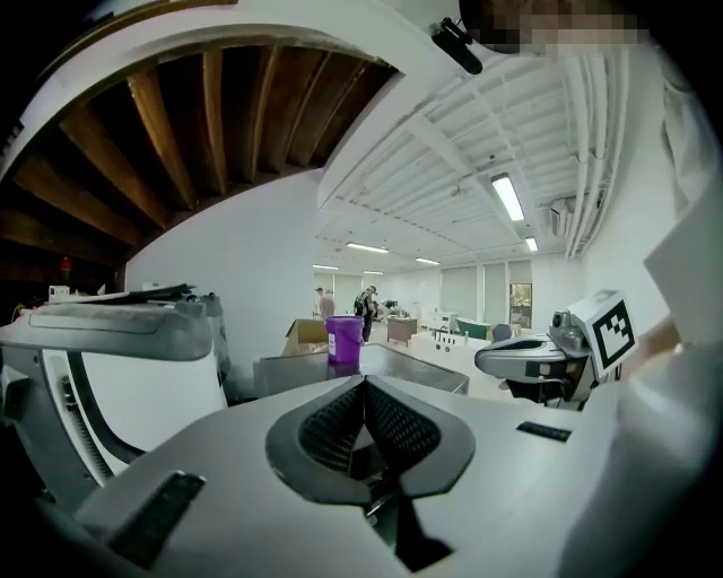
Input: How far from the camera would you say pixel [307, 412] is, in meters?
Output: About 0.06 meters.
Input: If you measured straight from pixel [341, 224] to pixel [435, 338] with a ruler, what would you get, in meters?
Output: About 2.97 meters.
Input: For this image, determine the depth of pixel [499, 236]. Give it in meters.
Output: About 3.23 meters.
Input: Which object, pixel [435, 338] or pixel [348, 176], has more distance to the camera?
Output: Pixel [435, 338].
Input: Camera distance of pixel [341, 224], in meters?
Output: About 3.34 meters.
